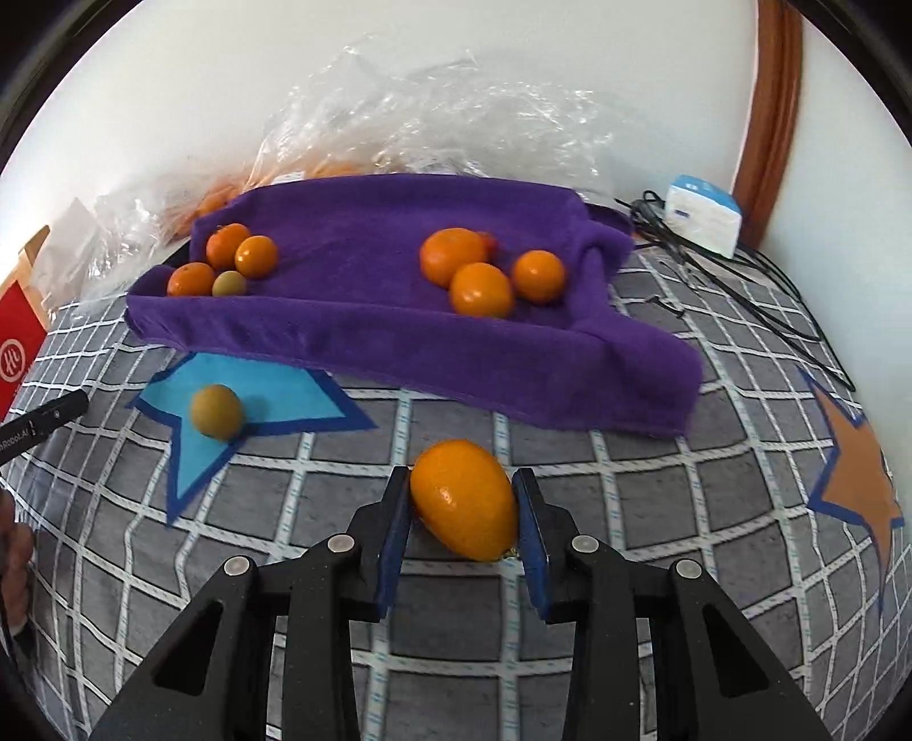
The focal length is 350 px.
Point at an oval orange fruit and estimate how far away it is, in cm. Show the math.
Pixel: (465, 499)
Endpoints: (423, 523), (510, 480)
Size in the image = sqrt((510 - 423)**2 + (523 - 480)**2) = 97 px
Real size ~ 3.0 cm
Depth = focal length * real size / size in the image = 350 * 3.0 / 97 = 10.8 cm
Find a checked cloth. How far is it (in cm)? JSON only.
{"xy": [399, 656], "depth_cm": 8.8}
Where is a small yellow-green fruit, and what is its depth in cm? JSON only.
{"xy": [217, 412], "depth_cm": 12.8}
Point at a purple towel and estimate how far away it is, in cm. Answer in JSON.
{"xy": [371, 337], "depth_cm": 14.7}
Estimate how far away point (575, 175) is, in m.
0.33
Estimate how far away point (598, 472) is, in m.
0.13
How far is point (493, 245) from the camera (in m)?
0.22
